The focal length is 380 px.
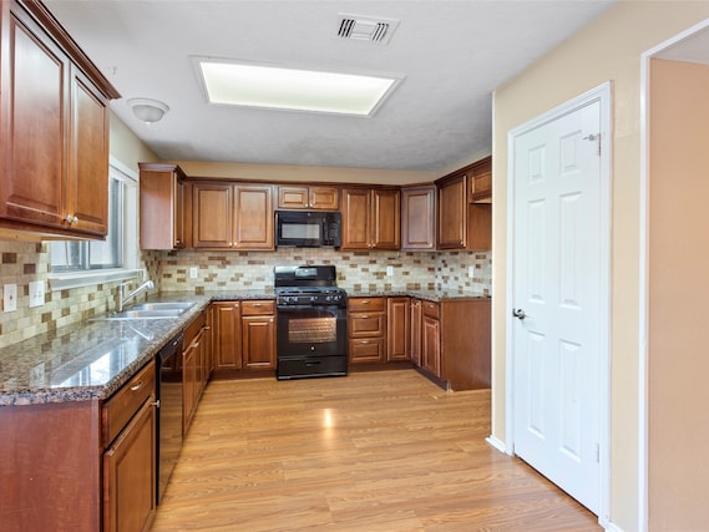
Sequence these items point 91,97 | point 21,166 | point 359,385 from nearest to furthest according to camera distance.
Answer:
point 21,166 < point 91,97 < point 359,385

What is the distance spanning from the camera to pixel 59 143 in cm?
133

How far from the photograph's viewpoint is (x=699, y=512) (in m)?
1.65

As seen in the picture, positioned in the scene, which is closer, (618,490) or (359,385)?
(618,490)

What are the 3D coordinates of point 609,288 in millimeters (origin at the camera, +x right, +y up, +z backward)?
(1126, -99, -1719)

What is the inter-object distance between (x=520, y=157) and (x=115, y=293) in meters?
2.93

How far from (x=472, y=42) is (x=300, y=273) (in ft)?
9.86

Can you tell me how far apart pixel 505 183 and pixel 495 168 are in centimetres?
15

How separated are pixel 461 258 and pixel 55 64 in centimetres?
376

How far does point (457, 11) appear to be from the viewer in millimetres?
1678

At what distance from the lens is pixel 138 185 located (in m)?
3.31

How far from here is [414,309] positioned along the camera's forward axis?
4.10m

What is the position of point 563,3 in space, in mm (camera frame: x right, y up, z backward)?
(895, 1129, -1659)

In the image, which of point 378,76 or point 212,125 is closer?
point 378,76

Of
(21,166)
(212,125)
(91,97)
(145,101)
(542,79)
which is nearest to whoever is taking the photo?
(21,166)

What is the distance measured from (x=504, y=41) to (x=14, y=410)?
97.9 inches

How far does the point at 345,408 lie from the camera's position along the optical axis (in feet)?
10.2

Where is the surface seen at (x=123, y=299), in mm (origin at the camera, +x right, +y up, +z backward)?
(-1698, -247, -2692)

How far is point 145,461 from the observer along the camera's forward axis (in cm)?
152

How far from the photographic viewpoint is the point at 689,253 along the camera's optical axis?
1.61 meters

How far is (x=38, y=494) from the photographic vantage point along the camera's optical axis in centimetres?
108

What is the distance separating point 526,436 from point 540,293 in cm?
88

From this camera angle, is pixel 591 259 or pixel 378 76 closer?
pixel 591 259
